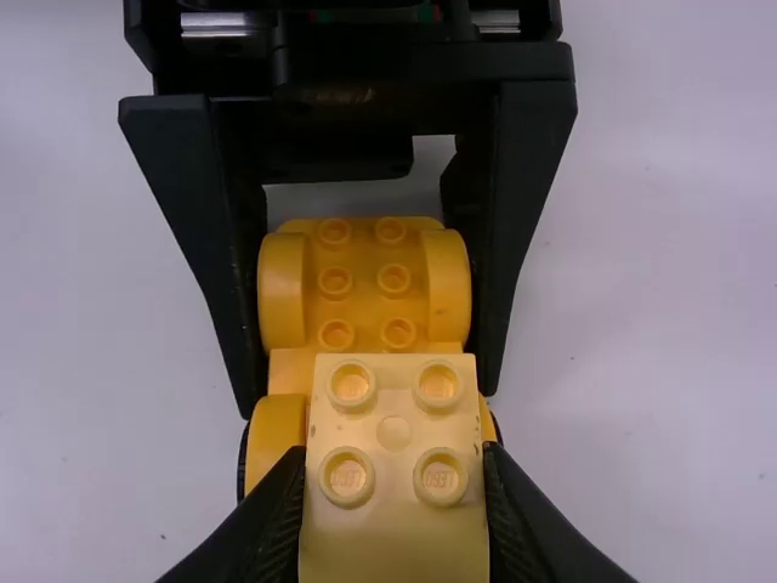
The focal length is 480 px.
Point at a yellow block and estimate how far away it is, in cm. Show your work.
Location: (395, 498)
Edge pixels: (306, 468), (481, 468)
Span in the image = 481 - 306 = 175 px
Real span ~ 3.2 cm
Depth = focal length * real span / span in the image = 480 * 3.2 / 175 = 8.8 cm
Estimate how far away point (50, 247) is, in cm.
16.7
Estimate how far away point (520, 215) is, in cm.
11.4
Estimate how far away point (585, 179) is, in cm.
18.1
